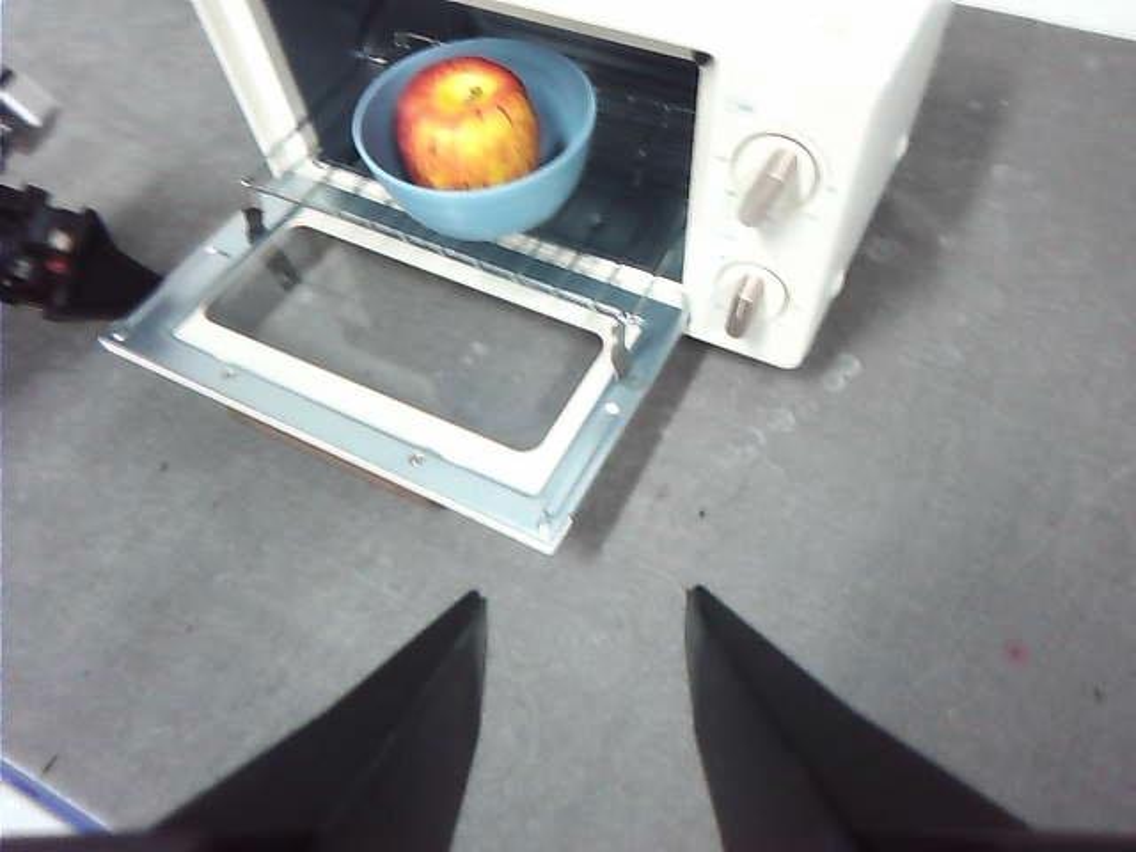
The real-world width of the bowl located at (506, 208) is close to 4.7 in.
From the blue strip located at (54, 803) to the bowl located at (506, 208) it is 13.6 in.
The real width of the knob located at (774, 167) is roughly 1.4 in.
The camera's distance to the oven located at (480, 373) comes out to 19.1 in.
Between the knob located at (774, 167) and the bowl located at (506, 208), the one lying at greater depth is the bowl.
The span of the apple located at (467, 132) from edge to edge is 2.8 in.
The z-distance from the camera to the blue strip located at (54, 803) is 14.2 in.
